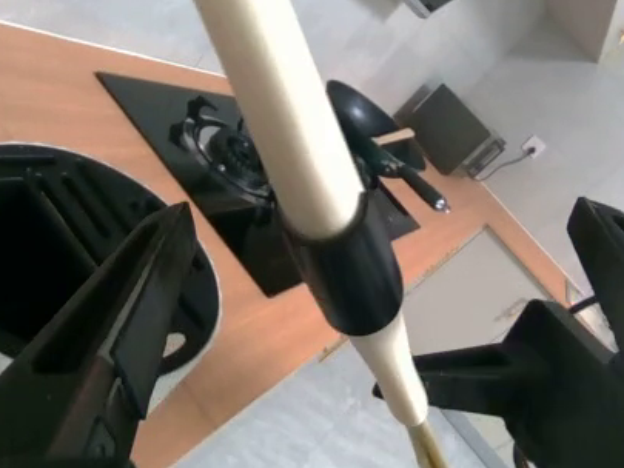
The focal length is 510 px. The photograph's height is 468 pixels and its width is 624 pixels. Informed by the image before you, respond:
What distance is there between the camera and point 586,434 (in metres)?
0.172

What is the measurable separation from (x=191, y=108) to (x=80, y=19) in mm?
183

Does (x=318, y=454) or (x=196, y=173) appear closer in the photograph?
(x=196, y=173)

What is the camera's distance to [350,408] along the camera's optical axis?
71.93 inches

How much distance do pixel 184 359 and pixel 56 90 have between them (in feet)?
1.630

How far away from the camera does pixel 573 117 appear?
1.934 m

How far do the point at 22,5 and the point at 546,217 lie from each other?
6.286ft

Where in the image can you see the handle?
(273, 82)

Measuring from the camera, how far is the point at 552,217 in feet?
6.571

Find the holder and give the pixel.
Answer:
(11, 250)

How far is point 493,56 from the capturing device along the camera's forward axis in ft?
6.457

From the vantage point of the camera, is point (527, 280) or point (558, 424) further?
point (527, 280)

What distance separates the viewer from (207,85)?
89.6cm

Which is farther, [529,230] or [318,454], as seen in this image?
[529,230]

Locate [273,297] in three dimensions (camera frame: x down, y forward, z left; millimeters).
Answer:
(81, 638, 48)

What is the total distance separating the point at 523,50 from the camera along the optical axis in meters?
1.990

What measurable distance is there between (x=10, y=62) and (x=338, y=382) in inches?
60.81

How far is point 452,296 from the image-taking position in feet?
5.435

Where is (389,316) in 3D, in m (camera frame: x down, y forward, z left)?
(0.019, 0.112, -0.017)
